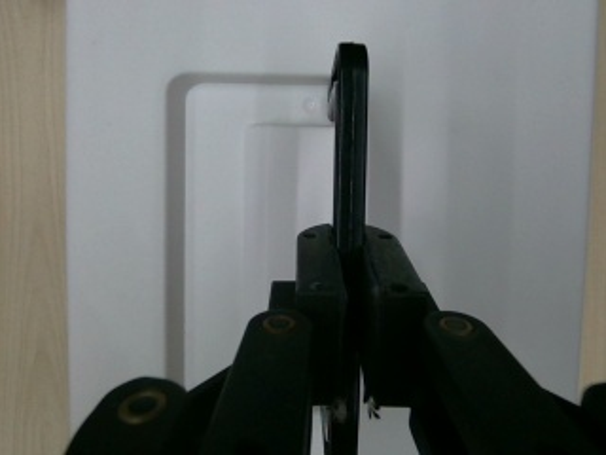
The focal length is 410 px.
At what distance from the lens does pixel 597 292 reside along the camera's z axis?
0.311 metres

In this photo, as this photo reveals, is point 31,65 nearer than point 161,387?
No

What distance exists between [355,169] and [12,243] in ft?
0.935

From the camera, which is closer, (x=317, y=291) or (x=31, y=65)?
(x=317, y=291)

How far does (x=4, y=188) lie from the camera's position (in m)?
0.278

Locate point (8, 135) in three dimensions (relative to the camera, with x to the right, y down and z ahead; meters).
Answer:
(-0.200, -0.062, 0.277)

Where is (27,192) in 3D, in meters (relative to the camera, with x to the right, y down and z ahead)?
(-0.189, -0.024, 0.280)

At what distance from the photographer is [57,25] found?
0.906 ft

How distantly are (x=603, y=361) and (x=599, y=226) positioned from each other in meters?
0.103

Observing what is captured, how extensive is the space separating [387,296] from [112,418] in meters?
0.047

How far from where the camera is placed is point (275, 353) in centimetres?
6.4

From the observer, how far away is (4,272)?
281 millimetres

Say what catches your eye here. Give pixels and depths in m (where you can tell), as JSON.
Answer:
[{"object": "white lid", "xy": [487, 190]}, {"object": "handle", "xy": [351, 133], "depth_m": 0.089}]

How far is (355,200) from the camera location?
9.1cm

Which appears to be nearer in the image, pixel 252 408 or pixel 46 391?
pixel 252 408

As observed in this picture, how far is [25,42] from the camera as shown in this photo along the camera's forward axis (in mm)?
275

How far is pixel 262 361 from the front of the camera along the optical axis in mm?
62

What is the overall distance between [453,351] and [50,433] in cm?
32.6
